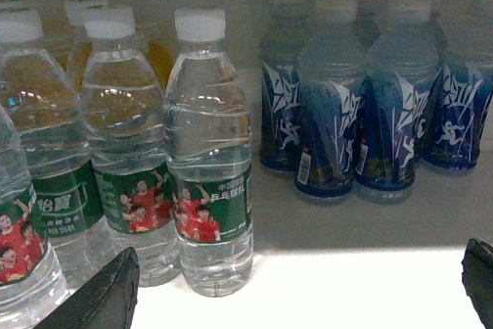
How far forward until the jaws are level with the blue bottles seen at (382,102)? I'd say 301 mm.
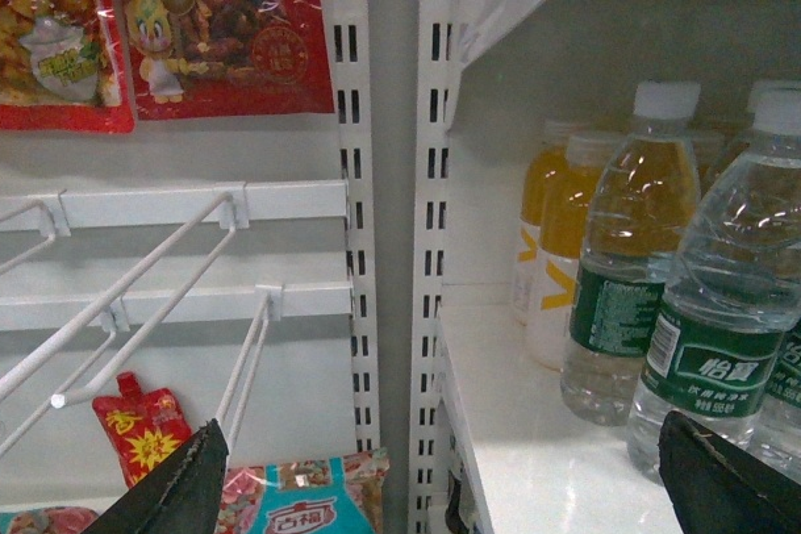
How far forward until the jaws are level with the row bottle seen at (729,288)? I'd say 159 mm.
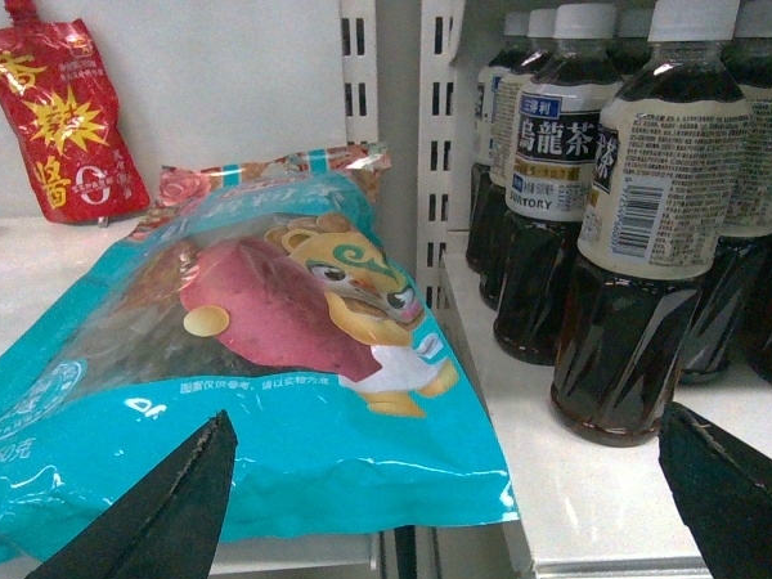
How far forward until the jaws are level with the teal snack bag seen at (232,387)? I'd say 80 mm.
